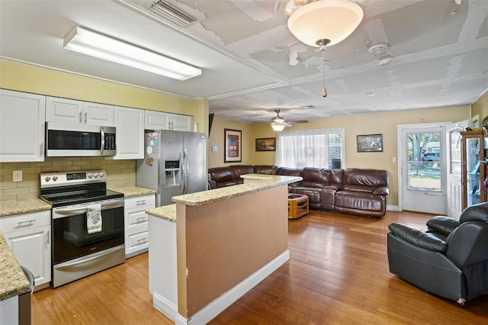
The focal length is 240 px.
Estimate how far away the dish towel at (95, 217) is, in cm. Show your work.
Edge pixels: (93, 204), (94, 233)
Real size: about 32.7 cm
Apparent size = sqrt((94 - 93)^2 + (233 - 204)^2) = 29 px
Distance = focal length * real size / apparent size = 240 * 32.7 / 29 = 270.6 cm
